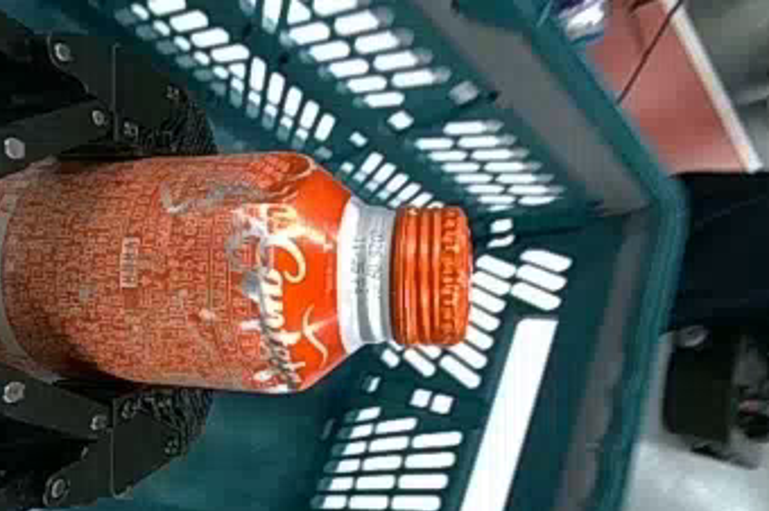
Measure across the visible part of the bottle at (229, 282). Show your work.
Actual span ≈ 6.4 cm
Endpoints: (229, 157), (229, 387)
Span in pixels = 387 - 157 = 230 px
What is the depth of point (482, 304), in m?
0.36
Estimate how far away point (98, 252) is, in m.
0.13
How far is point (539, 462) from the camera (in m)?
0.27
